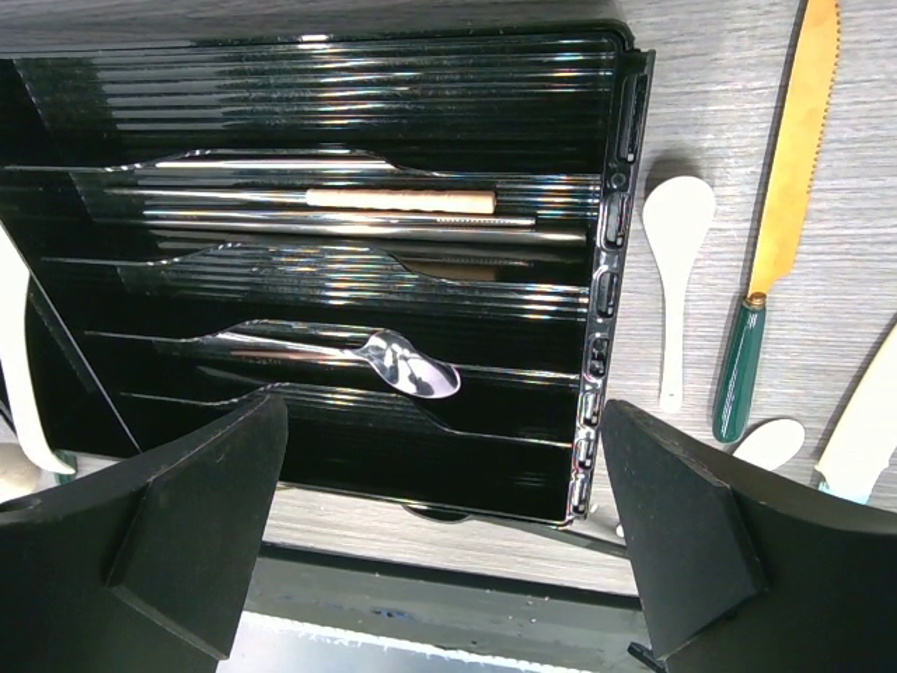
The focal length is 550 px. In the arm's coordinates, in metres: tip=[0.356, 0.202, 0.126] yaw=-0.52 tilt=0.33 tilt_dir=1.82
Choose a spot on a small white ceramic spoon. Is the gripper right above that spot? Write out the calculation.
Small white ceramic spoon: at (677, 216)
Where the gripper would land: (498, 242)
Error right in the picture ≈ 0.066 m
Error up in the picture ≈ 0.018 m
Picture right, in the arm's axes = (cos(yaw), sin(yaw)) = (cos(-0.52), sin(-0.52)) = (0.868, -0.497)
Picture up, in the arm's axes = (-sin(yaw), cos(yaw)) = (0.497, 0.868)
Move = error right · picture right + error up · picture up = 0.066 · (0.868, -0.497) + 0.018 · (0.497, 0.868) = (0.066, -0.017) m
Target = tip + move = (0.356, 0.202) + (0.066, -0.017) = (0.422, 0.185) m
Distance to move = √(0.066² + (-0.017)²) = 0.068 m
Lined up (within 0.02 m)? 0.068 ≥ 0.02, so no
